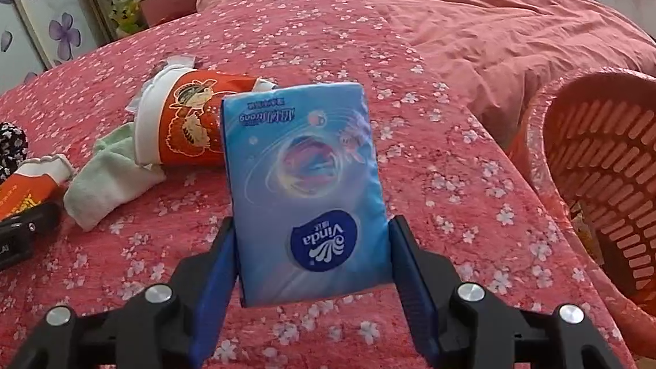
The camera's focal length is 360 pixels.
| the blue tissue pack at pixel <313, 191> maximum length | 7 centimetres |
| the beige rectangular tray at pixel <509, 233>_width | No beige rectangular tray in this image |
